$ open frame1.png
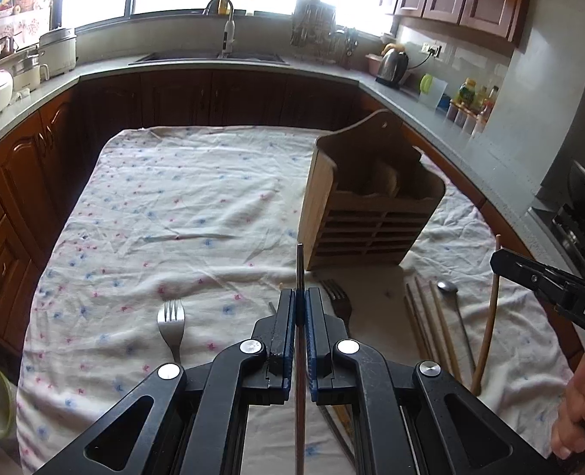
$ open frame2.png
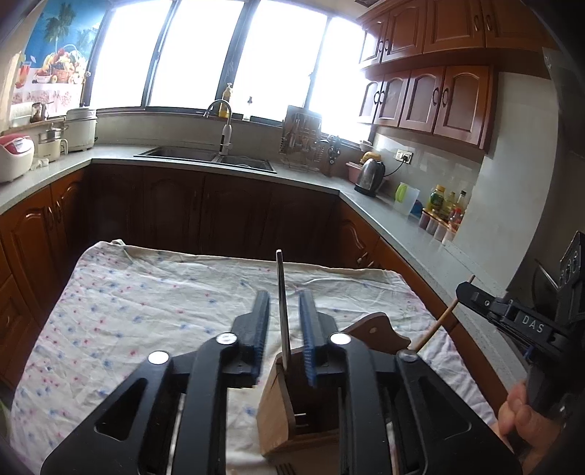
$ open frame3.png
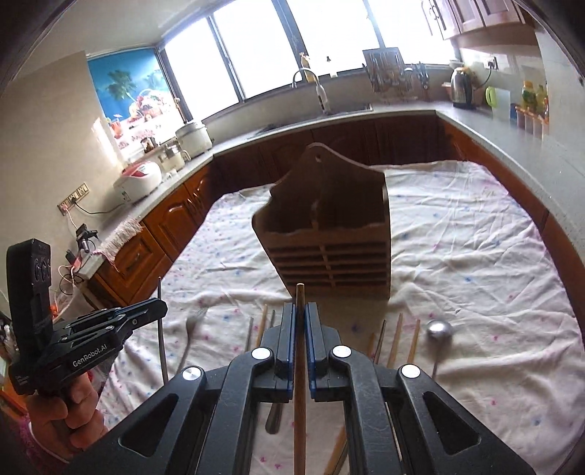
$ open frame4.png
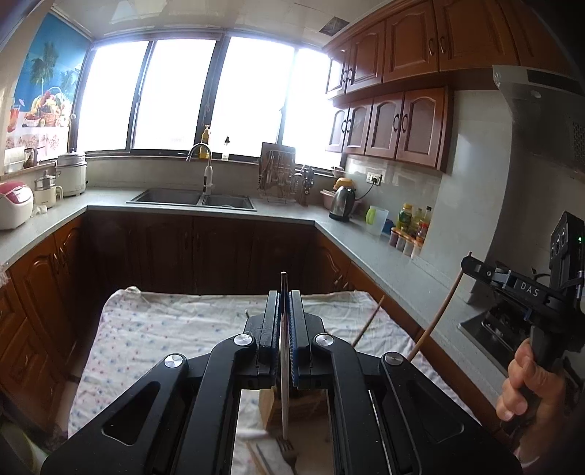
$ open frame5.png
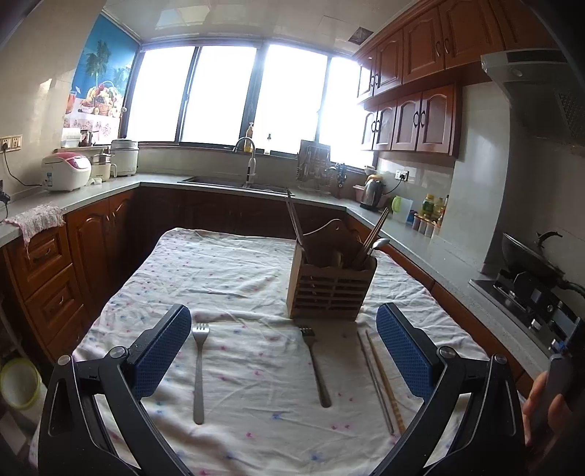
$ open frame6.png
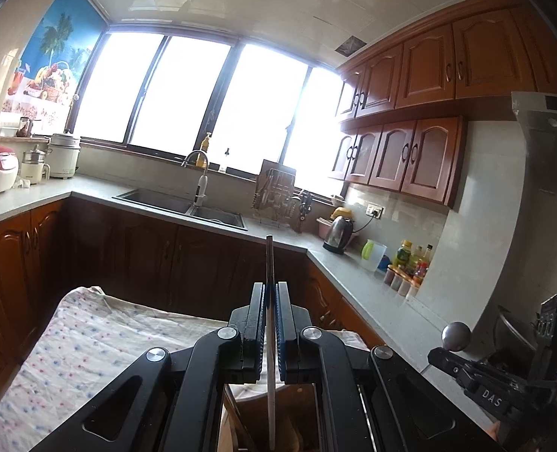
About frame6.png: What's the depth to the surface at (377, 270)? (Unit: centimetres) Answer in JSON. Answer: {"answer_cm": 129.0}
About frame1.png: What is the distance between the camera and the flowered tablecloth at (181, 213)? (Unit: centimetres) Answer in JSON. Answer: {"answer_cm": 34.6}
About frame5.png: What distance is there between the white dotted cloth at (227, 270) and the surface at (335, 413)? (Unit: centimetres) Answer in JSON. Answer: {"answer_cm": 39.7}
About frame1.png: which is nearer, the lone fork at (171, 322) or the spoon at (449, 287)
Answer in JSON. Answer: {"answer": "lone fork"}
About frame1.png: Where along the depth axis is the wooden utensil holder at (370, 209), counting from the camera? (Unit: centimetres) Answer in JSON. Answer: {"answer_cm": 26.2}
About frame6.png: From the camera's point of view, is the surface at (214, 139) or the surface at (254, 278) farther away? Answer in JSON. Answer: {"answer": "surface at (214, 139)"}
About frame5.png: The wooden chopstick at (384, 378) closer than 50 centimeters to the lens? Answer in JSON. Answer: {"answer": true}
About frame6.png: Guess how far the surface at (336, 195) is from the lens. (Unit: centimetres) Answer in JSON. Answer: {"answer_cm": 206.1}
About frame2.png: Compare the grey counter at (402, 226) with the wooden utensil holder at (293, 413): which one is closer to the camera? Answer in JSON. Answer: {"answer": "wooden utensil holder"}
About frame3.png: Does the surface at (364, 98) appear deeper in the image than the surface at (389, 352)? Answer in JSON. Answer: {"answer": true}
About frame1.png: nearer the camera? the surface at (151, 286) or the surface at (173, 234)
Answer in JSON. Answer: {"answer": "surface at (151, 286)"}
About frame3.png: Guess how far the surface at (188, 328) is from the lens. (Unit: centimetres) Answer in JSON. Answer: {"answer_cm": 31.8}
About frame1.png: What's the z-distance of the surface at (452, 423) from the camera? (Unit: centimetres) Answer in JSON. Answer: {"answer_cm": 4.2}
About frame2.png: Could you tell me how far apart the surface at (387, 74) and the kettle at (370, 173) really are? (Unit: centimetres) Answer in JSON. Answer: {"answer_cm": 77.5}
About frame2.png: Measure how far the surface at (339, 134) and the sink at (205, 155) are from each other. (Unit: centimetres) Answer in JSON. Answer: {"answer_cm": 112.1}
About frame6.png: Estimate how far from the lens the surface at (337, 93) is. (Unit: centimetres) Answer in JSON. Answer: {"answer_cm": 172.2}
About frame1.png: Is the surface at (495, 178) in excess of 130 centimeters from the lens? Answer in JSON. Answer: {"answer": false}
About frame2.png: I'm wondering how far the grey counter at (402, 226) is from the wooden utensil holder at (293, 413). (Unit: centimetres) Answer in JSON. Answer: {"answer_cm": 94.7}
